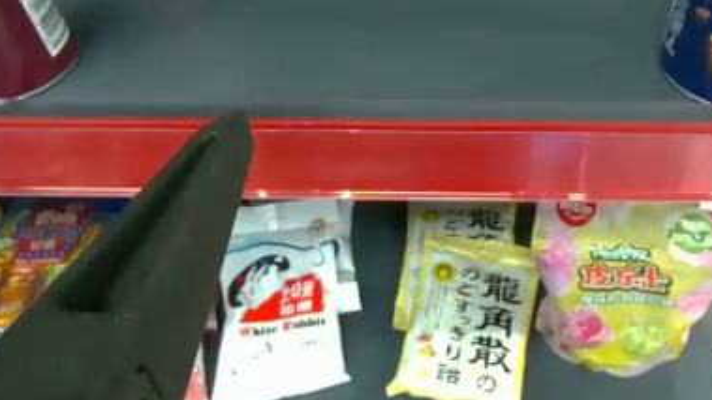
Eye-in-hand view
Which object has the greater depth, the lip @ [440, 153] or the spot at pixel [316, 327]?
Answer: the spot at pixel [316, 327]
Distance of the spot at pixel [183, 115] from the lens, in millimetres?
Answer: around 309 mm
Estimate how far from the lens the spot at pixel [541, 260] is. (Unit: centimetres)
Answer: around 58.0 cm
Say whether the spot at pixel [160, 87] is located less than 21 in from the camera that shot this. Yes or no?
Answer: yes
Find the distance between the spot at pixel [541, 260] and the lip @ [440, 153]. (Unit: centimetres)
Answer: around 33.3 cm
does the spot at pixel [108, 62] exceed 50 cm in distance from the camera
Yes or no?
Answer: no
